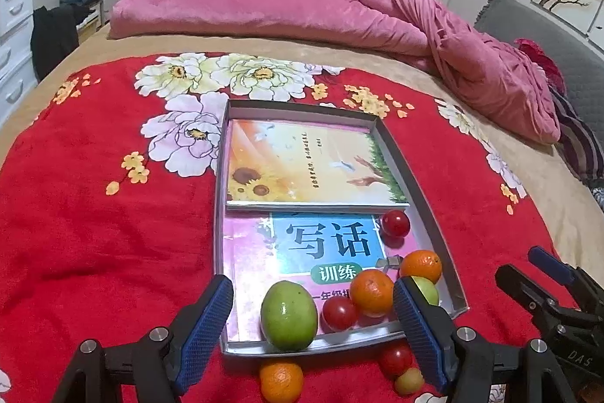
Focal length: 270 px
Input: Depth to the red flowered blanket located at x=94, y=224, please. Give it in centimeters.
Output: 19.9 centimetres
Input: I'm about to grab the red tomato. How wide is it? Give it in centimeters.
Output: 2.7 centimetres
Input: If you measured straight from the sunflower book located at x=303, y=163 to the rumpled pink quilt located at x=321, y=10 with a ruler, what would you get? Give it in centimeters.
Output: 54.3 centimetres
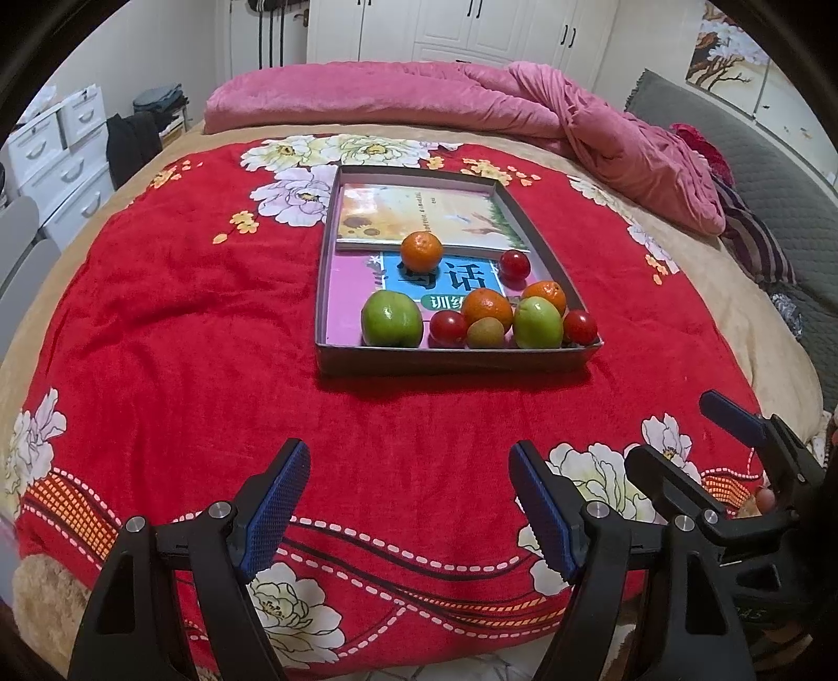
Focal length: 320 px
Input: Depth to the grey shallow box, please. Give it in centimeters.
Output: 21.9 centimetres
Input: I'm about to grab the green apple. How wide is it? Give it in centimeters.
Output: 4.2 centimetres
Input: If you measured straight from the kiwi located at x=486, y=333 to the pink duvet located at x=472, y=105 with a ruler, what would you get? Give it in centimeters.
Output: 71.1 centimetres
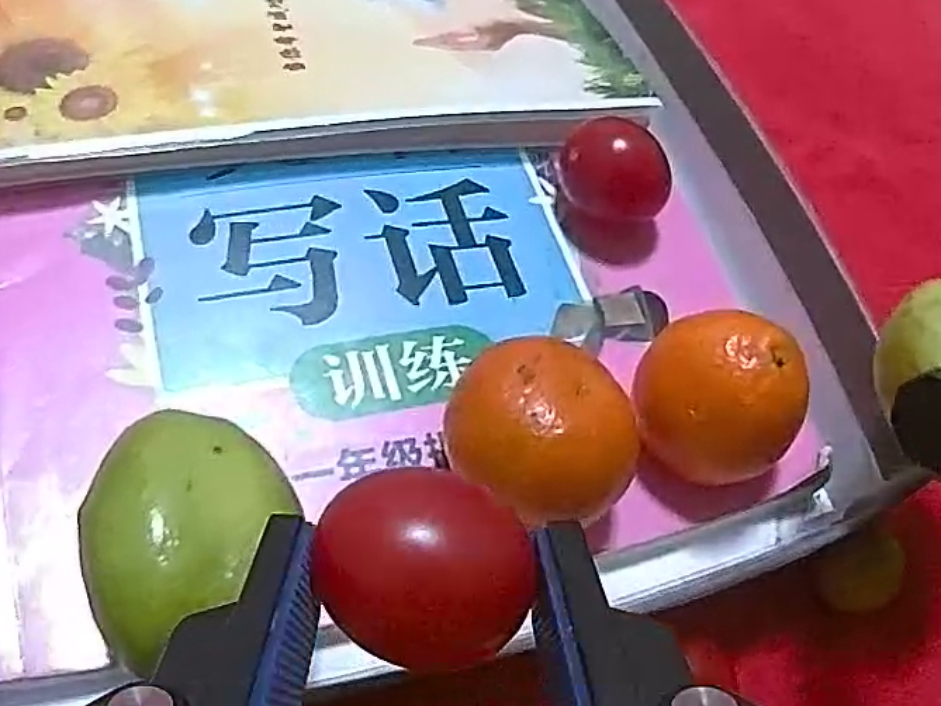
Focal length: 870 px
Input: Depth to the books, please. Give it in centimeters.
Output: 25.2 centimetres
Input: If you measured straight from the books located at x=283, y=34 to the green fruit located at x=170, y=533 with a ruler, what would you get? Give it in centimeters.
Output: 16.8 centimetres
